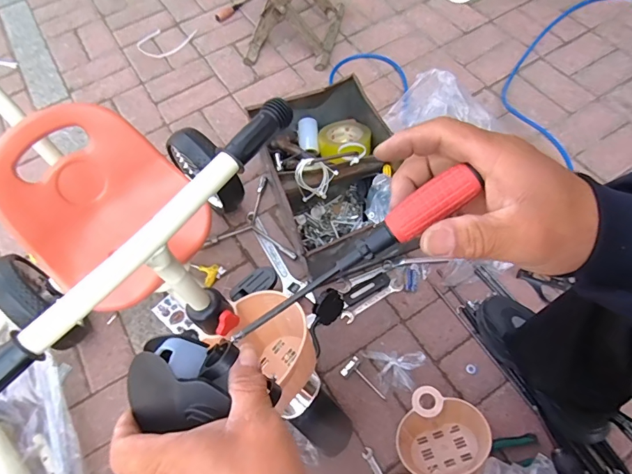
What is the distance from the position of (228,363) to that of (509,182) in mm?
220

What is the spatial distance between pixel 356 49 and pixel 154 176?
32.55 inches

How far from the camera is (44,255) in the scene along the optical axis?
57.3 centimetres

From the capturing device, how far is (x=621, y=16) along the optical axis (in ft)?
4.068

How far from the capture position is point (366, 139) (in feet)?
3.337

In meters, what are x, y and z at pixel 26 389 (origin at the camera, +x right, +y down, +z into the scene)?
(-0.515, 0.271, 0.763)

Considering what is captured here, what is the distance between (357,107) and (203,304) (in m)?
0.680

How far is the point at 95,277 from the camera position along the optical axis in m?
0.347

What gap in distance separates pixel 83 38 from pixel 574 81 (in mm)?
1404

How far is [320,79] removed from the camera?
1182 mm

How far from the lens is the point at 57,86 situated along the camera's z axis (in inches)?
46.94

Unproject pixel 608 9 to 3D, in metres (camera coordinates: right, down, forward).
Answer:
(0.871, -0.677, 1.256)

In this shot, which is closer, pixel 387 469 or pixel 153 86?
pixel 387 469

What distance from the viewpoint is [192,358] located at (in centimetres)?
30.3

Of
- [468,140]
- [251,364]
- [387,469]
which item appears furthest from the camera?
[387,469]

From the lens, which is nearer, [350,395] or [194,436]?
[194,436]

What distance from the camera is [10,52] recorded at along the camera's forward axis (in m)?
1.263

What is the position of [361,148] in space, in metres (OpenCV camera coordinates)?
(0.096, -0.184, 0.889)

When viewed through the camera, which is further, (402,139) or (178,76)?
(178,76)

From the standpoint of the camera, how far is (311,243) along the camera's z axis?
91.3 centimetres

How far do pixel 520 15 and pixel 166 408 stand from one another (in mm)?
1415

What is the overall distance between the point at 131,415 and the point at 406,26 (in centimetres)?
128.0

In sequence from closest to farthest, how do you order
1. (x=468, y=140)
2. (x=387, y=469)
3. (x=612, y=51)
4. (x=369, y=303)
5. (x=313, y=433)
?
1. (x=468, y=140)
2. (x=313, y=433)
3. (x=387, y=469)
4. (x=369, y=303)
5. (x=612, y=51)
